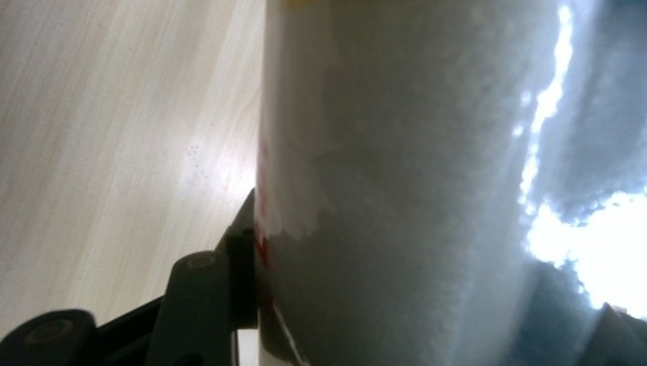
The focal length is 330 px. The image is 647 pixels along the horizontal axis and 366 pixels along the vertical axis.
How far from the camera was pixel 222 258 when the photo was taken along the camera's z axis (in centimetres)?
7.5

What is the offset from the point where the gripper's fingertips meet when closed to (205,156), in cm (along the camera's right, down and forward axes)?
(-10.2, -2.8, 14.9)

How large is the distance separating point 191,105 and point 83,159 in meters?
0.091

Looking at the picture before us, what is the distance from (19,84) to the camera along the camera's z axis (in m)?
0.125

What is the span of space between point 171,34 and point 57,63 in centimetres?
7.8

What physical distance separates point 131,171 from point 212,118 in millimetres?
90

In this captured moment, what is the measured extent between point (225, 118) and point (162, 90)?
79 mm

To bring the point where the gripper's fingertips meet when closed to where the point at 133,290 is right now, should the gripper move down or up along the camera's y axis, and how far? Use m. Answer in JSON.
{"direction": "down", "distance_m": 0.061}

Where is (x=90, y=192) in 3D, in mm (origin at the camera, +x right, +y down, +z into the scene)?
(-115, 5, 164)

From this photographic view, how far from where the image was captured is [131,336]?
0.211ft

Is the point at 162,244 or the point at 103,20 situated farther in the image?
the point at 162,244

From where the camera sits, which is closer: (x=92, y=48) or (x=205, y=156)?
(x=92, y=48)

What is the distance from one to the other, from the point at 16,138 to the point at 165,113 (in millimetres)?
87

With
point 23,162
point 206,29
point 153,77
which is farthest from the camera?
point 206,29

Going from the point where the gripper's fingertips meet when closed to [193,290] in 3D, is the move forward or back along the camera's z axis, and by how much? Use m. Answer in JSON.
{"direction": "back", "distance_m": 0.049}

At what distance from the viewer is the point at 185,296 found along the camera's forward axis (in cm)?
6.2

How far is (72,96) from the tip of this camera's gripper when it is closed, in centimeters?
13.2

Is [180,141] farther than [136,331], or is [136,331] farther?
[180,141]

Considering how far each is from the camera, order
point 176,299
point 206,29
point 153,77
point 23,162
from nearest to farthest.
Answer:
1. point 176,299
2. point 23,162
3. point 153,77
4. point 206,29

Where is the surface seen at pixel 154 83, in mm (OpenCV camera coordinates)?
(-99, -59, 194)

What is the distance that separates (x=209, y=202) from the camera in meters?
0.276

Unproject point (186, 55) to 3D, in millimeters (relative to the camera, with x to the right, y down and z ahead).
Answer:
(-90, -84, 219)

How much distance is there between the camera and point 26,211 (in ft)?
0.443

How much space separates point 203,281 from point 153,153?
163 mm

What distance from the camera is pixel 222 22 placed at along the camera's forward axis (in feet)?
0.825

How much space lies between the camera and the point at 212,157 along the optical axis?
272 mm

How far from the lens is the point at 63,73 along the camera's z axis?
140mm
